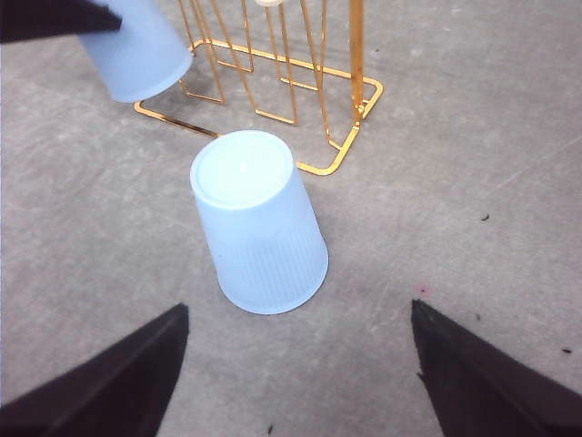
Prompt: Estimate the distance between the camera and the point at (293,42). [mm] Just the number.
Response: 465

Prompt: Quick sanity check: the point at (385,152) more than 200 mm out from the camera? Write 1 for yes and 0 for no.
Response: 1

Prompt: What's the camera depth reading for the point at (64,271), in mm? Just the number.
Response: 323

Prompt: Who's farther from the camera here, the point at (298,54) or the point at (517,279)?
Response: point at (298,54)

Prompt: I'd like the distance from the camera to the point at (107,248). [mm] Just the number.
Response: 331

Prompt: Check whether the distance from the camera to the point at (24,53) is below 1100 mm. Write 1 for yes and 0 for no.
Response: 1

Prompt: If you measured straight from the point at (385,152) to the point at (298,54) with a ruler, what would you get, in mm? Just the number.
Response: 171

